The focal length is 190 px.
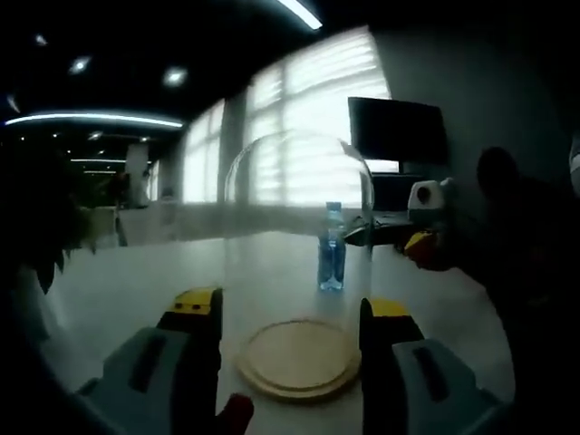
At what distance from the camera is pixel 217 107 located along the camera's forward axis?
272.5 cm

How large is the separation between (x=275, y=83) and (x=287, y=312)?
93.26 inches

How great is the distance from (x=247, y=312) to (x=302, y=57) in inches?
95.13

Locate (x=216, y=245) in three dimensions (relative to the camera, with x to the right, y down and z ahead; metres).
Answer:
(-0.411, 0.179, 0.934)

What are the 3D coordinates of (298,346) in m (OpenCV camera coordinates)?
(0.005, 0.191, 0.221)

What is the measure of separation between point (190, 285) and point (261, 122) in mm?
2090

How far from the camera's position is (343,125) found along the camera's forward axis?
58.29 inches

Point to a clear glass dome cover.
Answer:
(297, 217)

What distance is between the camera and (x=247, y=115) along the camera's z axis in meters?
2.25

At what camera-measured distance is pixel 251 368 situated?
16.8 centimetres

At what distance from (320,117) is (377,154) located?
2.940 ft

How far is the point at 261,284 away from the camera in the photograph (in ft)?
1.57

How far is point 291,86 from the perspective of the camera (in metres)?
1.81

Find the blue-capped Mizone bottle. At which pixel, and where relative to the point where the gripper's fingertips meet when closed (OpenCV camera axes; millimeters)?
(332, 247), offset (87, 33, 301)

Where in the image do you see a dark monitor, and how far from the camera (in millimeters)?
(397, 131), 911 millimeters

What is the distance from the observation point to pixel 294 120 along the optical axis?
1.80 meters

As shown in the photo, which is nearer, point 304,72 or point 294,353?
point 294,353

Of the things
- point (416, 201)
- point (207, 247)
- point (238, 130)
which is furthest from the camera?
point (238, 130)

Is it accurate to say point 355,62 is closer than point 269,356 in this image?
No

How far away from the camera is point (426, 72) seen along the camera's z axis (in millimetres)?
934
